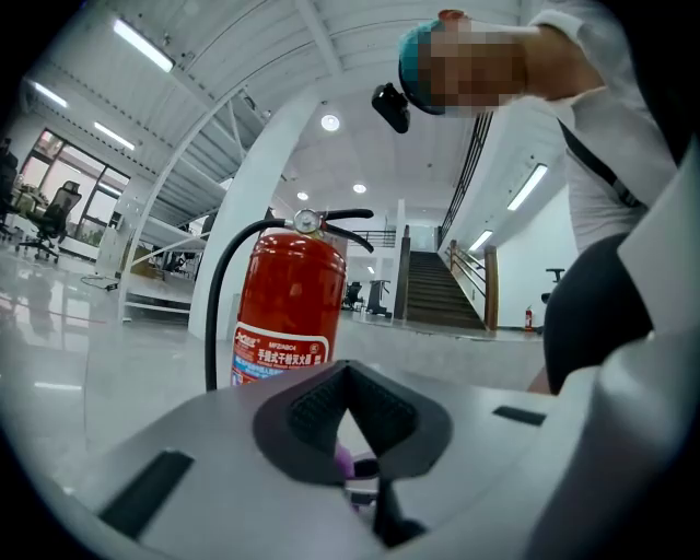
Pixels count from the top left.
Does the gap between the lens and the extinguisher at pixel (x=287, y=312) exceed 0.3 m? no
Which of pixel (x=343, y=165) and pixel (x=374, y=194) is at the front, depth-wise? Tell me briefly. That would be pixel (x=343, y=165).
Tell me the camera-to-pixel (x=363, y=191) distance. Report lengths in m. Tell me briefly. About 6.77 m from the camera.
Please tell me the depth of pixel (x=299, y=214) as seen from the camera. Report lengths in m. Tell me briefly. Around 0.20 m.
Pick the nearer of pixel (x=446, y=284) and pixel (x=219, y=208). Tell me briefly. pixel (x=219, y=208)
